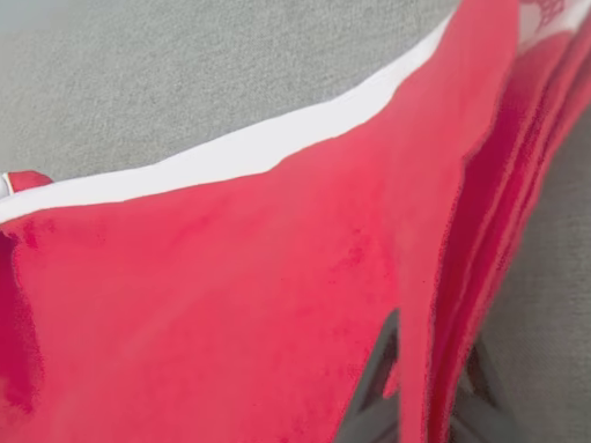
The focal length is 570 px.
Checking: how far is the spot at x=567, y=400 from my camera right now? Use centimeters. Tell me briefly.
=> Depth: 12.5 cm.
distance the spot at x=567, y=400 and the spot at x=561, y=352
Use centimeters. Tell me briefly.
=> I get 1.1 cm.
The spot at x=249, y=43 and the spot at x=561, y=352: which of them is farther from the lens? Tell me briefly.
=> The spot at x=249, y=43, it's more distant.
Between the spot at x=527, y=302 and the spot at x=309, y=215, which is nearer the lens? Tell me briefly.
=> The spot at x=527, y=302.
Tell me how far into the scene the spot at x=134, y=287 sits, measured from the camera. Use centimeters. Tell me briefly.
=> It's 23.5 cm away.
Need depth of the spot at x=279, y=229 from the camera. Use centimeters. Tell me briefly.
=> It's roughly 18.6 cm from the lens.
